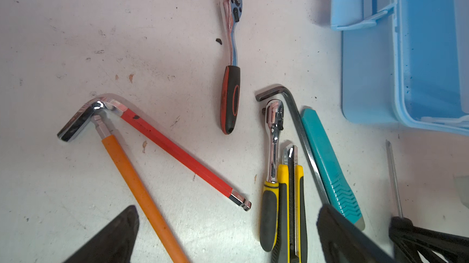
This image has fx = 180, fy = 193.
Input: Would the test x > width / 2 evaluate to true for the teal knife at (x=327, y=159)?
A: yes
B: no
Output: A
Input: If something were placed exactly halfway between the orange hex key at (x=139, y=187) and the teal knife at (x=327, y=159), would it appear to the right of the orange hex key at (x=139, y=187)?
A: no
B: yes
Output: B
Input: If this photo were flipped horizontally, which side would the orange hex key at (x=139, y=187) be on, left or right?
A: left
B: right
Output: B
Input: If I poke the light blue tool kit box at (x=427, y=39) on its left side, will it slide toward the centre of the photo?
A: yes
B: no
Output: B
